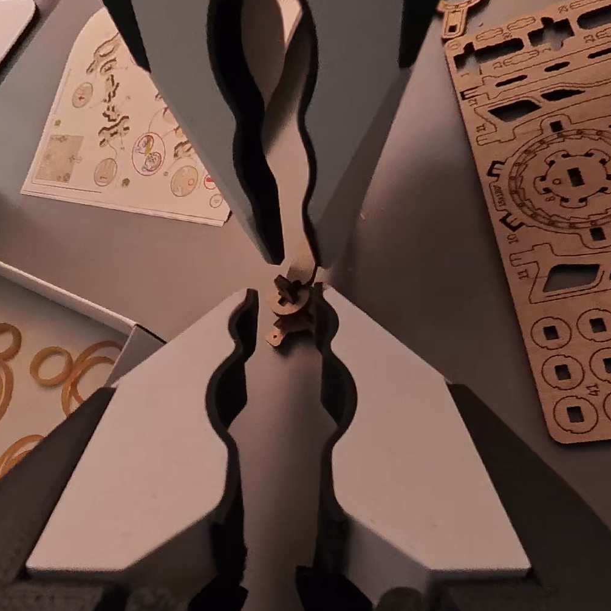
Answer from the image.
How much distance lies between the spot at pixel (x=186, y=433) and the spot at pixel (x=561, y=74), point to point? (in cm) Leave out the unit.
18.5
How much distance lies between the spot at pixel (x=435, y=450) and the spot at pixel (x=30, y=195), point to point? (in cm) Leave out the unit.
26.7
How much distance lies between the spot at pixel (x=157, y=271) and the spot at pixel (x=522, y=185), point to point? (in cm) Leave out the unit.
14.5
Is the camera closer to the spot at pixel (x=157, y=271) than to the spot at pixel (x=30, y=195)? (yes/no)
yes
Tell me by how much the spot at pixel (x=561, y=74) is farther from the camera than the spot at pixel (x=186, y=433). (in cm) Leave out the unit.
10.3
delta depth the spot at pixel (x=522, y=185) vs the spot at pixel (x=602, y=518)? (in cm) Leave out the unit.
4.8
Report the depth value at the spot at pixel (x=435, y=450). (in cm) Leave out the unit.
8.0
